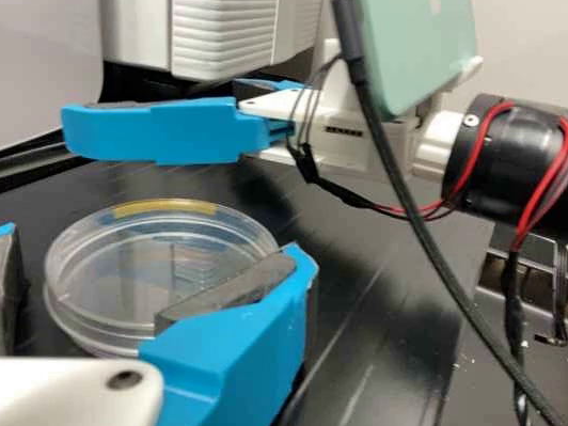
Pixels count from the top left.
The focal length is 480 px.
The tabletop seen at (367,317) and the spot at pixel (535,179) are 3.5 inches apart.
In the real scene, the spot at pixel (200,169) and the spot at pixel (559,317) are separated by 9.6 inches, point to point.
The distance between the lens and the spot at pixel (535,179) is 7.5 inches.
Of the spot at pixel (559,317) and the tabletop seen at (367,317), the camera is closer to the tabletop seen at (367,317).
